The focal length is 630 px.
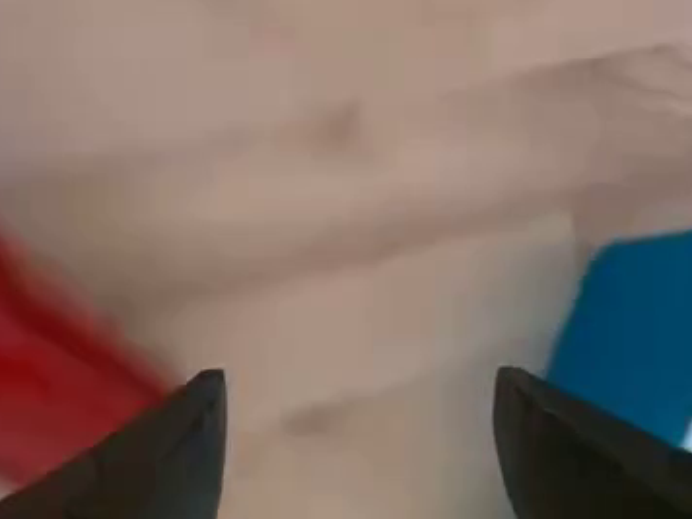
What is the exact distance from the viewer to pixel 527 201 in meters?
0.233

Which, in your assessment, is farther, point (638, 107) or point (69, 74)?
point (638, 107)

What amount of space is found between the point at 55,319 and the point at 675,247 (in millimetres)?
196

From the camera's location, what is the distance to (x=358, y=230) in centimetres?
20.6

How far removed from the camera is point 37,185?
0.167 meters

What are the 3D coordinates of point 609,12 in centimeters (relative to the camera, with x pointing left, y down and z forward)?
(-9.7, -9.1, 24.3)

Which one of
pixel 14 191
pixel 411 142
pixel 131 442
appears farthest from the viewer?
pixel 411 142

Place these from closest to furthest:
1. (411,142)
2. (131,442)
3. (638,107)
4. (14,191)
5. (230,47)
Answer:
(131,442) → (14,191) → (230,47) → (411,142) → (638,107)

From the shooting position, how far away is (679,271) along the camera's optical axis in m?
0.212

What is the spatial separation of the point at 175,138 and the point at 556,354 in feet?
0.517

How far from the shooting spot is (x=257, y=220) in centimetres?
19.3

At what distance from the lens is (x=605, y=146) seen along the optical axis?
0.807ft

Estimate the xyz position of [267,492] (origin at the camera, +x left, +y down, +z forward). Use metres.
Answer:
(0.026, 0.075, 0.198)

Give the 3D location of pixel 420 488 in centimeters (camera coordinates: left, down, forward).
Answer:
(-2.6, 8.1, 22.1)

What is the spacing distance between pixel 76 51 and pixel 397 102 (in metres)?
0.098

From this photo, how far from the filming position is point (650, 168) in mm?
256

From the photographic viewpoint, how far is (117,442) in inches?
2.83

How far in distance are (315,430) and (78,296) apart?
0.281ft

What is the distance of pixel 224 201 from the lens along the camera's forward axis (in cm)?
18.8

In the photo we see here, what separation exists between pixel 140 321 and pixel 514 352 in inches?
5.27

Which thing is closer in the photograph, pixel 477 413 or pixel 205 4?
pixel 205 4

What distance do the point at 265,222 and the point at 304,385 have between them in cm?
5.4

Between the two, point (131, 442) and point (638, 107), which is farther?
point (638, 107)
